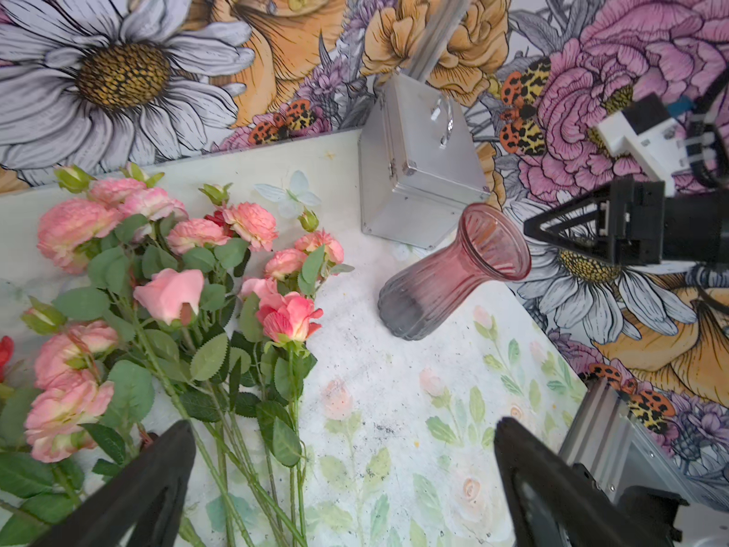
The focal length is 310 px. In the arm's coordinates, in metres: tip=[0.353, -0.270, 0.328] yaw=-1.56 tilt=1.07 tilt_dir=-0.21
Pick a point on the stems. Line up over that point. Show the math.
Stems: at (250, 477)
Spot straight below the gripper: (247, 460)
Offset right in the image ≈ 0.004 m
Offset up in the image ≈ -0.013 m
Image right, in the arm's axes = (cos(yaw), sin(yaw)) = (cos(-1.56), sin(-1.56)) = (0.011, -1.000)
Image up, in the arm's axes = (-sin(yaw), cos(yaw)) = (1.000, 0.011)
Move = offset right × image right + offset up × image up = 0.004 × (0.011, -1.000) + (-0.013) × (1.000, 0.011) = (-0.013, -0.004) m
Goal = tip + move = (0.353, -0.270) + (-0.013, -0.004) = (0.340, -0.274) m
Distance to move = √((-0.013)² + (-0.004)²) = 0.014 m
Lined up before moving (within 0.02 m)? 0.014 < 0.02, so yes
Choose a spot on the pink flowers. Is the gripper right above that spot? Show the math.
Pink flowers: at (167, 294)
Spot straight below the gripper: (247, 460)
Offset right in the image ≈ -0.106 m
Offset up in the image ≈ 0.132 m
Image right, in the arm's axes = (cos(yaw), sin(yaw)) = (cos(-1.56), sin(-1.56)) = (0.011, -1.000)
Image up, in the arm's axes = (-sin(yaw), cos(yaw)) = (1.000, 0.011)
Move = offset right × image right + offset up × image up = -0.106 × (0.011, -1.000) + 0.132 × (1.000, 0.011) = (0.131, 0.107) m
Goal = tip + move = (0.353, -0.270) + (0.131, 0.107) = (0.484, -0.163) m
Distance to move = √(0.131² + 0.107²) = 0.169 m
Lined up (within 0.02 m)? 0.169 ≥ 0.02, so no
